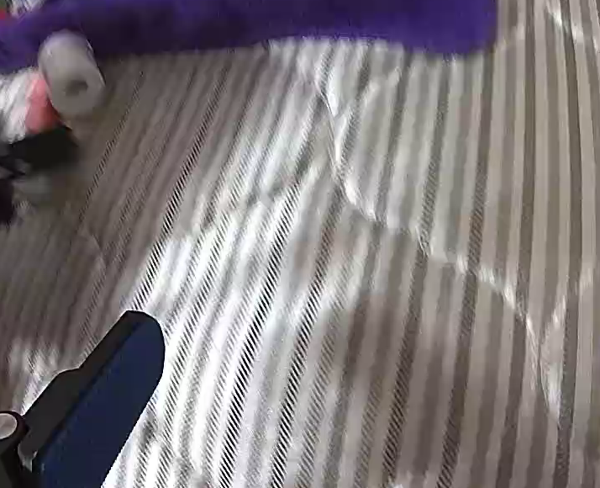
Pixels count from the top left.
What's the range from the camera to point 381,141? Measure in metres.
0.179
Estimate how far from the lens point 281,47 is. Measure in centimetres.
21.1
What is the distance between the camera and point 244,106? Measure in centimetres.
20.5
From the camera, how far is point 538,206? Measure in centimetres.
15.2
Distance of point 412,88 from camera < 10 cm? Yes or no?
No
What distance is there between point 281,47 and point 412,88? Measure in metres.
0.063
